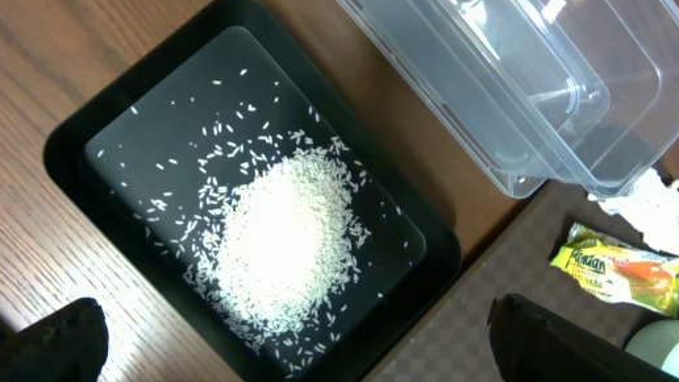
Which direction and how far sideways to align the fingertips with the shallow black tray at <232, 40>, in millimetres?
left 49
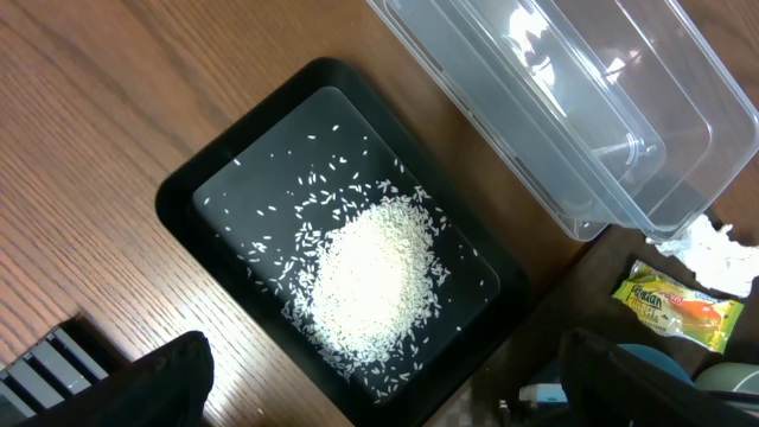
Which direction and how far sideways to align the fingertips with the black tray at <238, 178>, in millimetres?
left 122
